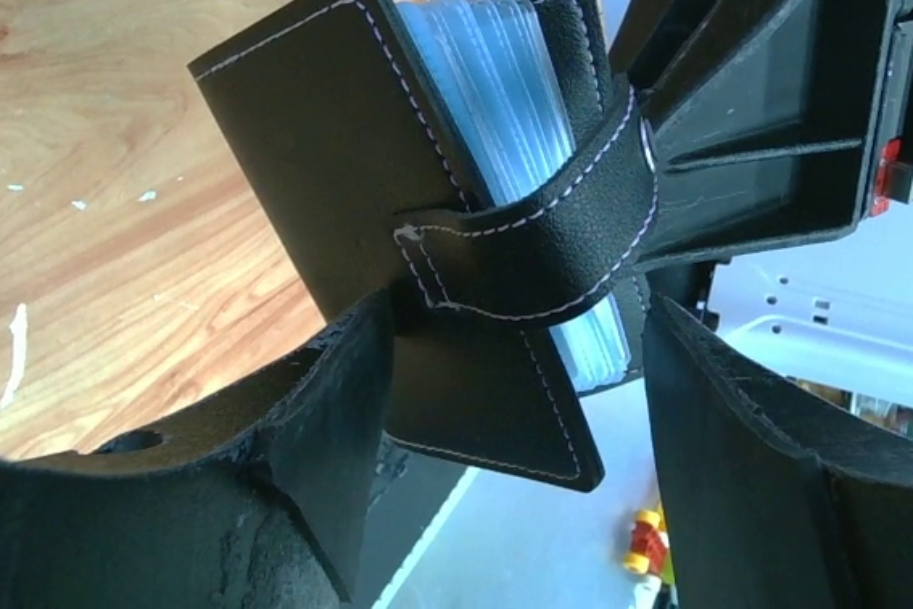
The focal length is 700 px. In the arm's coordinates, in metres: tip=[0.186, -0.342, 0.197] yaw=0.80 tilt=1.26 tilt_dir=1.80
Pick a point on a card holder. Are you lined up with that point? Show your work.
Card holder: pixel (316, 84)
Where the gripper would land if lowered straight down: (56, 282)
Offset right in the image ≈ -0.040 m (as if seen from straight overhead; perspective puts the point's pixel right of the landing spot)
Offset up in the image ≈ 0.042 m
Image right, in the arm's axes = (cos(yaw), sin(yaw)) = (cos(0.80), sin(0.80)) = (0.697, 0.717)
Image up, in the arm's axes = (-sin(yaw), cos(yaw)) = (-0.717, 0.697)
Move = offset right × image right + offset up × image up = -0.040 × (0.697, 0.717) + 0.042 × (-0.717, 0.697) = (-0.058, 0.001) m
Target = tip + move = (0.186, -0.342) + (-0.058, 0.001) = (0.128, -0.341) m
Distance to move = √((-0.058)² + 0.001²) = 0.058 m
Lined up (within 0.02 m)? 0.058 ≥ 0.02, so no
